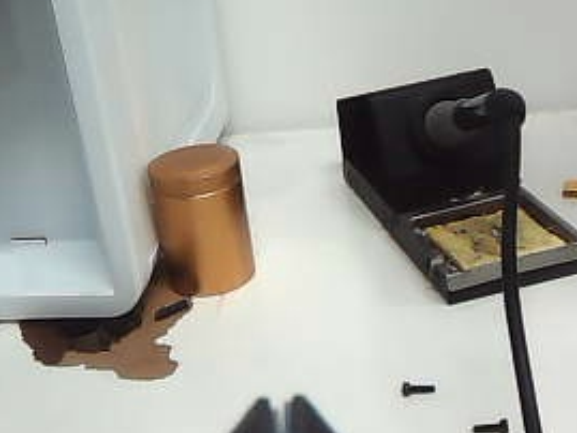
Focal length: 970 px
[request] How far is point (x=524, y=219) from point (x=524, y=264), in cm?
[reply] 4.0
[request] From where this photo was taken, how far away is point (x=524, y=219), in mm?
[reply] 494
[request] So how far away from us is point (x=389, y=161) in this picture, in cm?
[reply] 50.6
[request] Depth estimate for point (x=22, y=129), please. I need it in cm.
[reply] 47.3
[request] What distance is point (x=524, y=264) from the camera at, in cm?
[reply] 46.1
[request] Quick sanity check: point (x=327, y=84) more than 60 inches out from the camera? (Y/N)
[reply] N.
